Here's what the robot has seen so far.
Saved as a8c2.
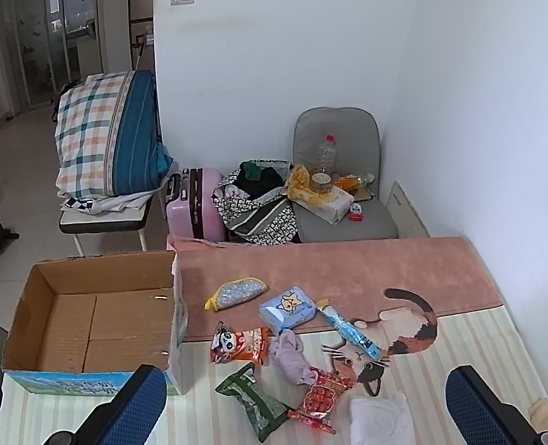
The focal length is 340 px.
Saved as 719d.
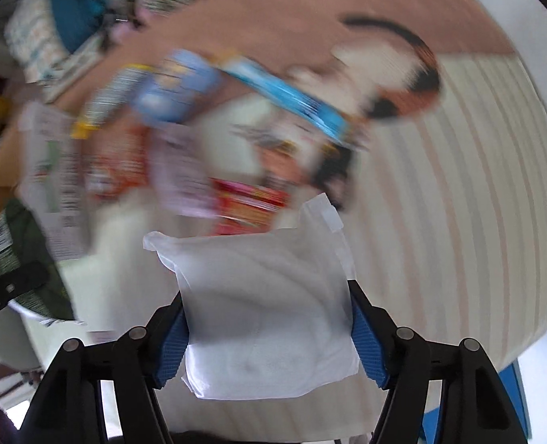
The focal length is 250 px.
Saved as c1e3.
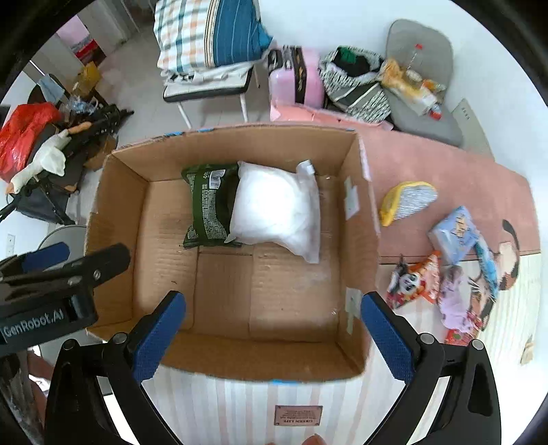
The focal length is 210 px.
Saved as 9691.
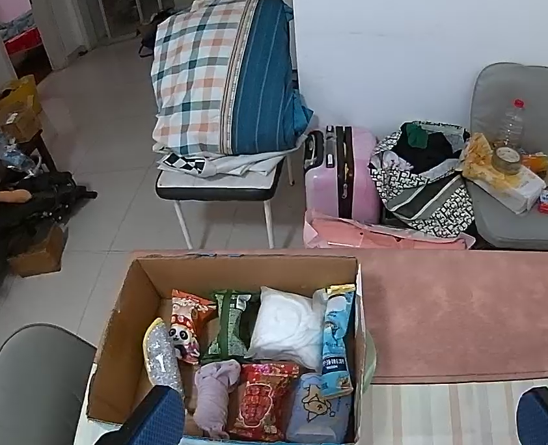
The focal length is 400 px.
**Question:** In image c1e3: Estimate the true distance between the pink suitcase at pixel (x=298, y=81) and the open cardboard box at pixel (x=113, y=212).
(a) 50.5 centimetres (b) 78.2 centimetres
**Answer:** (b) 78.2 centimetres

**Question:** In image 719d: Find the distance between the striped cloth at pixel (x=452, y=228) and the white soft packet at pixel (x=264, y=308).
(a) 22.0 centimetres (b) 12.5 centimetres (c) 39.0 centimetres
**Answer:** (a) 22.0 centimetres

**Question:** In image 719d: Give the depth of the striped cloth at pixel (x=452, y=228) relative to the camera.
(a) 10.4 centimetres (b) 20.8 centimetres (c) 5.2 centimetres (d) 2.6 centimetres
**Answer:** (b) 20.8 centimetres

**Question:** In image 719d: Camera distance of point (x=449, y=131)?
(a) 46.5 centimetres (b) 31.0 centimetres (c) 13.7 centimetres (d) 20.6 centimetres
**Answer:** (d) 20.6 centimetres

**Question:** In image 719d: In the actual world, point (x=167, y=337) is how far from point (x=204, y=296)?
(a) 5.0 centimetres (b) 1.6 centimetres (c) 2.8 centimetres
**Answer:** (c) 2.8 centimetres

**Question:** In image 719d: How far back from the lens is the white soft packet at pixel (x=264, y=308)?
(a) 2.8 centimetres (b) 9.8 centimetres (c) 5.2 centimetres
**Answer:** (b) 9.8 centimetres

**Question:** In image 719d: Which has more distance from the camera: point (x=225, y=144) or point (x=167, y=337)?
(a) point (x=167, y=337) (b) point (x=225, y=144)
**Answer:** (b) point (x=225, y=144)

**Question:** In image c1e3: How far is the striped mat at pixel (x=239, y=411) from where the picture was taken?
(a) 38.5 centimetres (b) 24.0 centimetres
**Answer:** (b) 24.0 centimetres

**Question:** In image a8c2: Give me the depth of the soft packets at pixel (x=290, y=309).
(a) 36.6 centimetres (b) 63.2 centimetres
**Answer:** (b) 63.2 centimetres

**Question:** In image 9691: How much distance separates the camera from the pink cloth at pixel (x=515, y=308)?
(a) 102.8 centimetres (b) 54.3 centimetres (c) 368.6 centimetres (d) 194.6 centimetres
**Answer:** (b) 54.3 centimetres

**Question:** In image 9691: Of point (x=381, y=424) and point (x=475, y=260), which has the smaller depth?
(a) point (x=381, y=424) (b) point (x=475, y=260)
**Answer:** (a) point (x=381, y=424)

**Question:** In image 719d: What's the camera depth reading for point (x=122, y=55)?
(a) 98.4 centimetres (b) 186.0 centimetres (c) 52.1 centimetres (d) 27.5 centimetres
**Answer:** (d) 27.5 centimetres

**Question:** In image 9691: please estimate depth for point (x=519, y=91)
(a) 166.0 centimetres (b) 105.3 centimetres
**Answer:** (b) 105.3 centimetres

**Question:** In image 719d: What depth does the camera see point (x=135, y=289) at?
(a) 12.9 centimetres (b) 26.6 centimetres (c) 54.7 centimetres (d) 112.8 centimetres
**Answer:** (b) 26.6 centimetres

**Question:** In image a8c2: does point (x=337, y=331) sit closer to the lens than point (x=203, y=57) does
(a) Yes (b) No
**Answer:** (a) Yes

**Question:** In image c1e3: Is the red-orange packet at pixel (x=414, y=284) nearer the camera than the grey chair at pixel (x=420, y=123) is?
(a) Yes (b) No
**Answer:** (a) Yes

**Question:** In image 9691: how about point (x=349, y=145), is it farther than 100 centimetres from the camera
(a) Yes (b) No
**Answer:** (a) Yes

